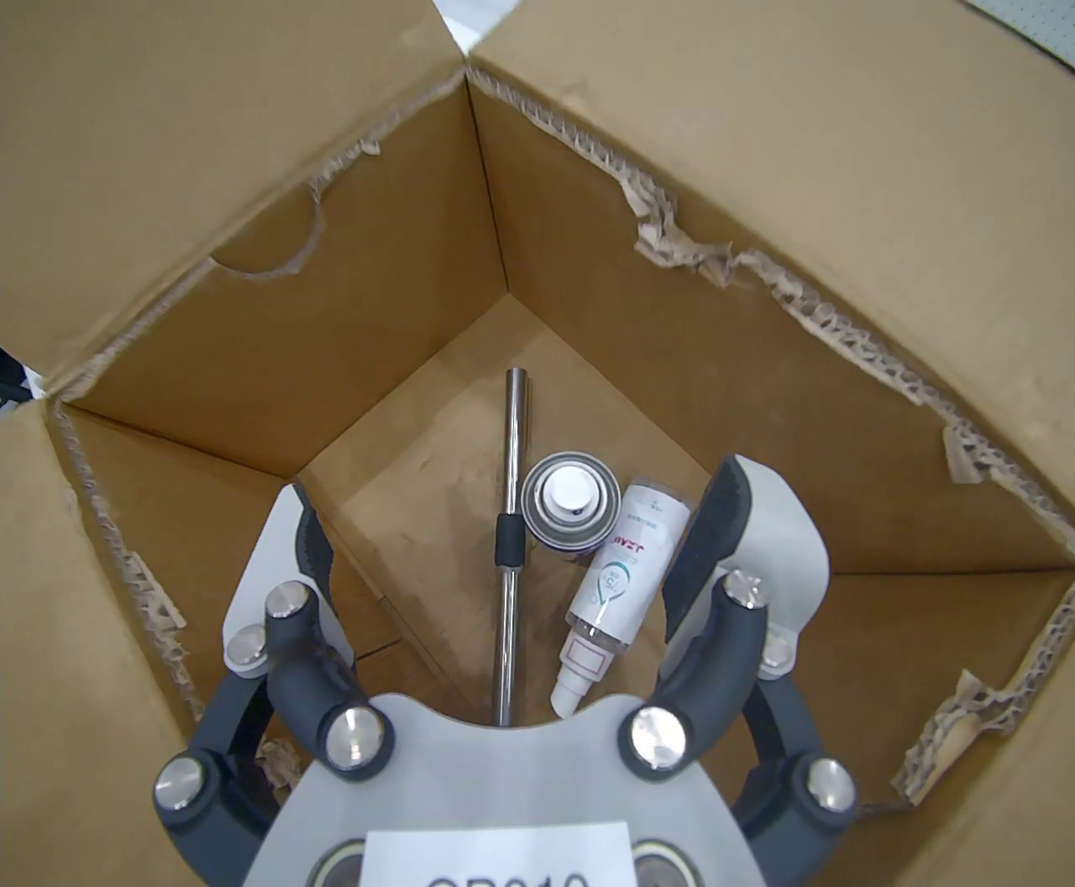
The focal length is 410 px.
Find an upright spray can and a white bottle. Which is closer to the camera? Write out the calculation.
Upright spray can: pixel (570, 503), depth ~ 17.0 cm
White bottle: pixel (619, 565), depth ~ 21.9 cm
Compare the depths: 17.0 < 21.9
Answer: upright spray can
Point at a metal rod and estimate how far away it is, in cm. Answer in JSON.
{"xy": [512, 472], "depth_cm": 27.2}
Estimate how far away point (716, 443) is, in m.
0.23
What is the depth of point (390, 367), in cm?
28.9
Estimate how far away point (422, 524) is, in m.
0.28
